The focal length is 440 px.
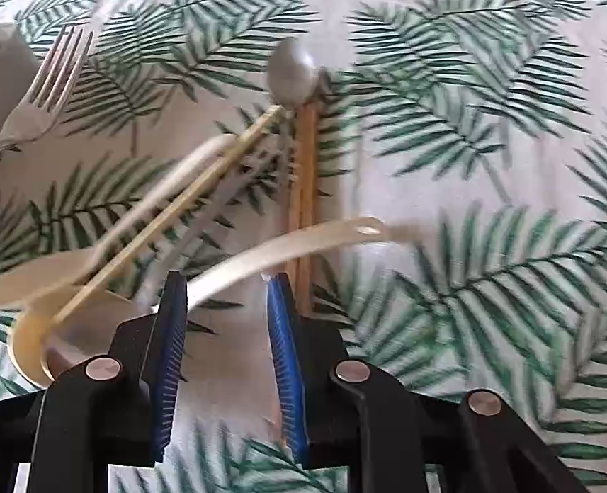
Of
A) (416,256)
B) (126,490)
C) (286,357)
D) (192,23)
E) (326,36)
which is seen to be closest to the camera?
(286,357)

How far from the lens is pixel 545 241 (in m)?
0.192

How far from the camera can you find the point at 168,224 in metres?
0.207

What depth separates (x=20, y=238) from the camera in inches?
8.27

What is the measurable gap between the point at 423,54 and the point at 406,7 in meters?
0.059

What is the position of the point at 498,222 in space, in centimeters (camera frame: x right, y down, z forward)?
(9.6, -0.9, 19.9)

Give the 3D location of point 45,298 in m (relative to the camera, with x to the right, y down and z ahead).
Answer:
(-0.109, 0.026, 0.164)

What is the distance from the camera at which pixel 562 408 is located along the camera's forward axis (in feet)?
0.510

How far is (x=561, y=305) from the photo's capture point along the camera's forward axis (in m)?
0.177

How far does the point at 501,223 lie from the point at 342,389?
0.151 m

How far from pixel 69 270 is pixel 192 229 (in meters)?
0.064

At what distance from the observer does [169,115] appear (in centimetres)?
24.7

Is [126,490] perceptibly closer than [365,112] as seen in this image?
Yes

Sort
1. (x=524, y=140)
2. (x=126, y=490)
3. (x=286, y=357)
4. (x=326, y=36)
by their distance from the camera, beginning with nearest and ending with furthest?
(x=286, y=357), (x=126, y=490), (x=524, y=140), (x=326, y=36)

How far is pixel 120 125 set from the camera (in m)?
0.246

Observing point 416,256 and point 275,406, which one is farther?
point 416,256

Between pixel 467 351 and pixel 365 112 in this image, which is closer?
pixel 467 351

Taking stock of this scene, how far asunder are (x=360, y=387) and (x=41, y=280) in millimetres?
160

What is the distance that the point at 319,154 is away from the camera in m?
0.225

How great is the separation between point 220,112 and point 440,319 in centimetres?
16.7

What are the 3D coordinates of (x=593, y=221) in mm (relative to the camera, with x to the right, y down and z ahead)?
(155, -6, 194)

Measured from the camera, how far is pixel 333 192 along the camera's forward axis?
213 mm

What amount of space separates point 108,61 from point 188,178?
0.144 meters
